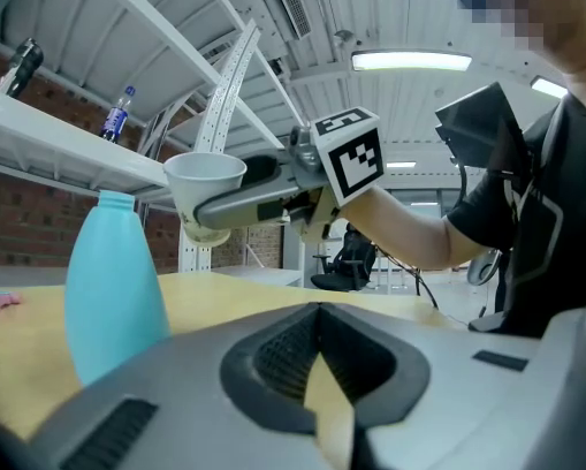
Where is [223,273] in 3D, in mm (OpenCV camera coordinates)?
(-479, 269, 1189)

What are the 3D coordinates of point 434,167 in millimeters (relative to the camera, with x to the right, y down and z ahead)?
(3595, -1694, 3353)

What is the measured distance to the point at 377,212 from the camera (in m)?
0.22

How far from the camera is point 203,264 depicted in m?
0.56

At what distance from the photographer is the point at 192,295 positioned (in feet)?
1.05

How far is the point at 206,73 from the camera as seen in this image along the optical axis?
441 millimetres

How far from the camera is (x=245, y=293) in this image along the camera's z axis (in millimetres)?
366

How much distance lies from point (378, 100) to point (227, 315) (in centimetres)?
284.1

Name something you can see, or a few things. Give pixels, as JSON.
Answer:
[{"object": "container", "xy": [112, 289]}]

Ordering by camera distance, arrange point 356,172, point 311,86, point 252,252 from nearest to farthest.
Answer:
point 356,172, point 252,252, point 311,86

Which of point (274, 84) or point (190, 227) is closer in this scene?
point (190, 227)

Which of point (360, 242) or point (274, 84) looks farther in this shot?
point (360, 242)

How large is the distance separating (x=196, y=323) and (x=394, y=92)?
2826 millimetres

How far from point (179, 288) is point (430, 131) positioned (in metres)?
3.76

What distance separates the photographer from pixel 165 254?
1.00 m

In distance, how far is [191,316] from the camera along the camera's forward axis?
0.754 ft

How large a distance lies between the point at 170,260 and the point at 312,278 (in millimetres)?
1360

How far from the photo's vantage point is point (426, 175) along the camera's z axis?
381.2cm
